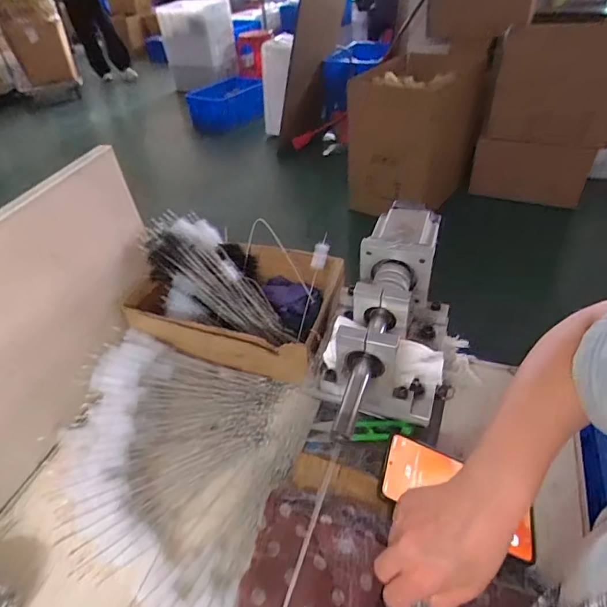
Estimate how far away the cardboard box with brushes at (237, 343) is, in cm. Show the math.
Edges: (138, 280), (326, 329)
Real span ≈ 28.2 cm
Apparent span = √((326 − 138)² + (329 − 280)²) = 194 px
Focal length ≈ 430 px
Depth = focal length × real span ÷ apparent span = 430 × 28.2 ÷ 194 = 62.5 cm
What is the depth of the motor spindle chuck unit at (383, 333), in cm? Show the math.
Edges: (395, 201), (395, 419)
Real span ≈ 26.7 cm
Apparent span = 419 − 201 = 218 px
Depth = focal length × real span ÷ apparent span = 430 × 26.7 ÷ 218 = 52.7 cm
